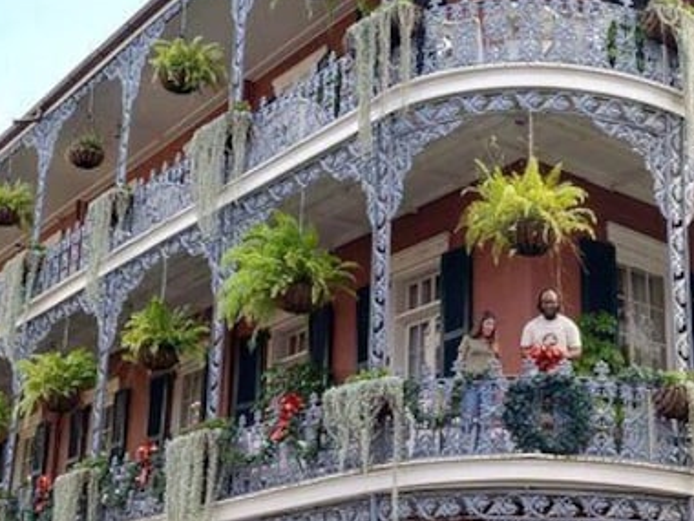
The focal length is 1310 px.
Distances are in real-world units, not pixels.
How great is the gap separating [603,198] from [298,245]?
3265 mm

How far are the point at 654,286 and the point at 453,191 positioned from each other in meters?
2.43

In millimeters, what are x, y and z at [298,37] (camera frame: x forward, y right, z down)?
(17625, -630, -2969)

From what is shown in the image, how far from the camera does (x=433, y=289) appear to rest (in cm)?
1429

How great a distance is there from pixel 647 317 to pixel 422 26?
4066mm

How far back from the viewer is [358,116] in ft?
41.0

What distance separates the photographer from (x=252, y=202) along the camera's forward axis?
14424mm

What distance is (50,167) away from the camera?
877 inches

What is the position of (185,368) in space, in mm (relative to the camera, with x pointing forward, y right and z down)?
(18870, -2253, 1520)

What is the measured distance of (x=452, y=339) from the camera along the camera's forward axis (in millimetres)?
13371

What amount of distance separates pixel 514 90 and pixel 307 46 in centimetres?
629

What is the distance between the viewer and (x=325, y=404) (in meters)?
11.6

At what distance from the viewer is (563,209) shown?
1131 centimetres

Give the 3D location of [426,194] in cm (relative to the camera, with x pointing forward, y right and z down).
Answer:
(1432, 87, -72)

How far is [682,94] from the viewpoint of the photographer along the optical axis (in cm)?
1174

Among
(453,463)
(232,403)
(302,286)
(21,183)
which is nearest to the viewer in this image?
(453,463)

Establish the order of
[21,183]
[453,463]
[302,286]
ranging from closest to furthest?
1. [453,463]
2. [302,286]
3. [21,183]

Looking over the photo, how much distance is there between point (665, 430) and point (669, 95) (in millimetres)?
3112

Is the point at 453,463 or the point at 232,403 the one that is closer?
the point at 453,463

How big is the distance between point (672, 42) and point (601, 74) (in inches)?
37.9

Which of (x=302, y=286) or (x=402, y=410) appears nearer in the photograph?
(x=402, y=410)

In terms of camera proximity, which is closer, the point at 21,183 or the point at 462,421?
the point at 462,421

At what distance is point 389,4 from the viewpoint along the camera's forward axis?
12.4 meters
